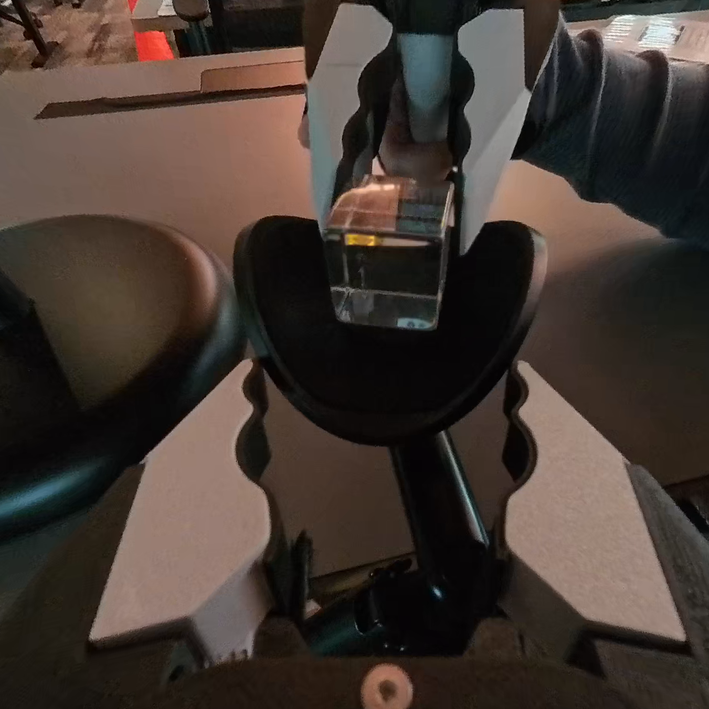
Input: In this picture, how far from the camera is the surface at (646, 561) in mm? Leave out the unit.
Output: 62
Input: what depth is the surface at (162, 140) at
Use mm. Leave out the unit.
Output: 500
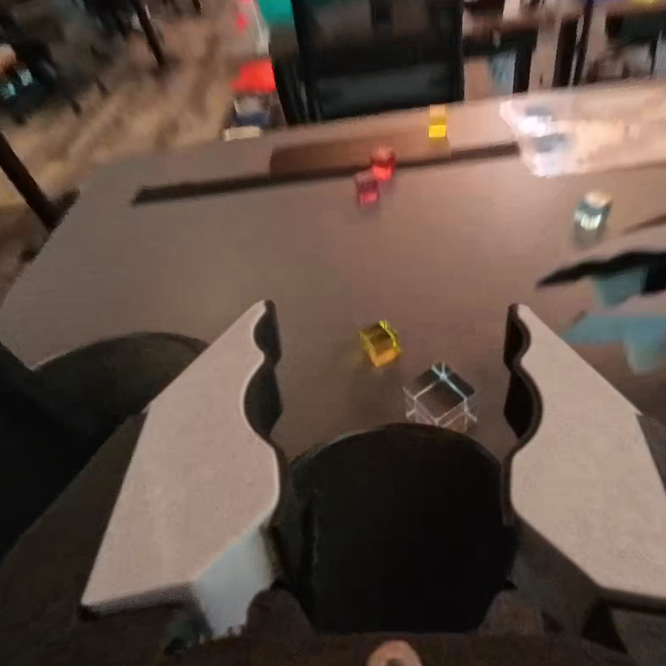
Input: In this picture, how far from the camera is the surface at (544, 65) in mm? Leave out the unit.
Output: 2904
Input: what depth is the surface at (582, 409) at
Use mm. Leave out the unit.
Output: 86
